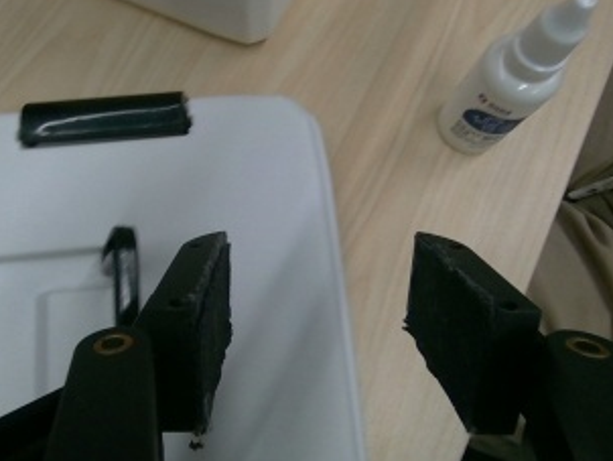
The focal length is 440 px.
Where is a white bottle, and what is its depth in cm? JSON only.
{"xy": [514, 80], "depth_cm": 16.1}
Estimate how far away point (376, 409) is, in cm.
18.7
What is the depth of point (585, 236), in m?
0.315
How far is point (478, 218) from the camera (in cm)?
20.6
